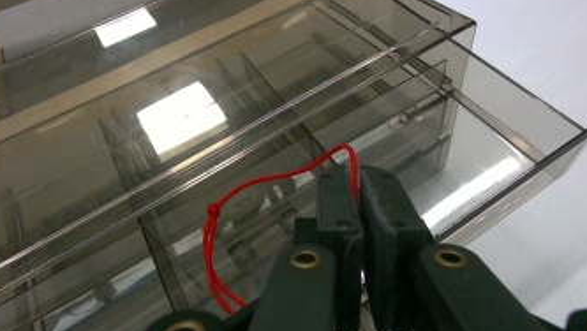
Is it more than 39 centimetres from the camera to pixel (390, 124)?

No.

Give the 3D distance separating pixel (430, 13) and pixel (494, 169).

11.6 centimetres.

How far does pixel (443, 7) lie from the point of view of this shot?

16.2 centimetres.

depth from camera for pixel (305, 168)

15.9 centimetres.

